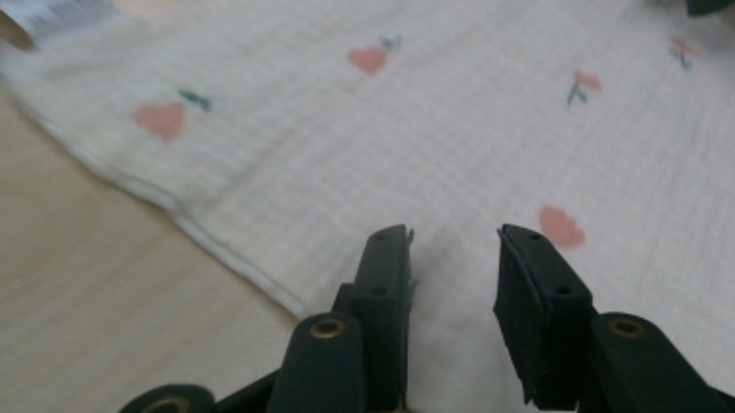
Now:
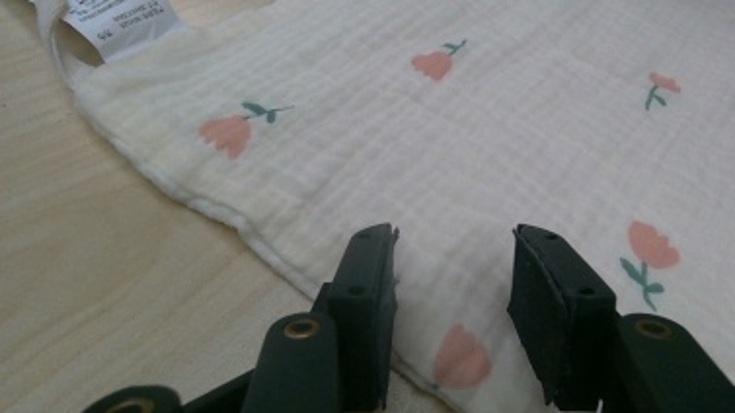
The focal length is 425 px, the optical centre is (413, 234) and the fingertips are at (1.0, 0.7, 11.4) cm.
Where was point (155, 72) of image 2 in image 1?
[91, 59]
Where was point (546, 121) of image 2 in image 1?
[473, 114]
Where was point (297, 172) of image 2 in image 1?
[228, 156]
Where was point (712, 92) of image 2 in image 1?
[630, 90]
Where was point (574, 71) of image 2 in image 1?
[503, 67]
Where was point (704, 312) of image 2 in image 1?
[603, 287]
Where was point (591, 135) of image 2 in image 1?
[513, 127]
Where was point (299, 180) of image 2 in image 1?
[229, 163]
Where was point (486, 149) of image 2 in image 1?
[413, 138]
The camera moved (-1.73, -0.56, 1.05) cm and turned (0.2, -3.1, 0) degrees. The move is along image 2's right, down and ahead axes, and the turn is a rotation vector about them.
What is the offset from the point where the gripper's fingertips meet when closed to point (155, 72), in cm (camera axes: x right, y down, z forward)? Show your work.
In image 1: (91, 59)
Lens distortion: small
Without the rotation = (91, 59) rotated by (-0.2, 3.1, 0) degrees = (126, 67)
Parallax in x = 126 - 155 = -29 px
Pixels from centre = 126 - 413 = -287 px
Depth = (focal length × move right - pixels from centre × move ahead) / parallax = (425 × (-1.73) - (-287) × 1.05) / (-29) = (-735.25 - (-301.35)) / (-29) = -433.9 / (-29) = 15.0 cm
Right of the camera = (x - centre x) × depth / focal length = (155 - 413) × 15.0 / 425 = -9.1 cm
Down from the camera = (y - centre y) × depth / focal length = (72 - 234) × 15.0 / 425 = -5.7 cm
Offset = (right, down, depth) - fingertips = (-9.1, -5.7, 15.0) - (1.0, 0.7, 11.4) = (-10.1, -6.4, 3.6) cm
Between the fingers? no
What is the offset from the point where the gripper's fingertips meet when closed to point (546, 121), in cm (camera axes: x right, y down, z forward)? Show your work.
In image 1: (473, 114)
Lens distortion: small
Without the rotation = (473, 114) rotated by (-0.2, 3.1, 0) degrees = (497, 115)
Parallax in x = 497 - 546 = -49 px
Pixels from centre = 497 - 413 = 84 px
Depth = (focal length × move right - pixels from centre × move ahead) / parallax = (425 × (-1.73) - 84 × 1.05) / (-49) = (-735.25 - 88.2) / (-49) = -823.45 / (-49) = 16.8 cm
Right of the camera = (x - centre x) × depth / focal length = (546 - 413) × 16.8 / 425 = 5.3 cm
Down from the camera = (y - centre y) × depth / focal length = (121 - 234) × 16.8 / 425 = -4.5 cm
Offset = (right, down, depth) - fingertips = (5.3, -4.5, 16.8) - (1.0, 0.7, 11.4) = (4.3, -5.2, 5.4) cm
Between the fingers? no
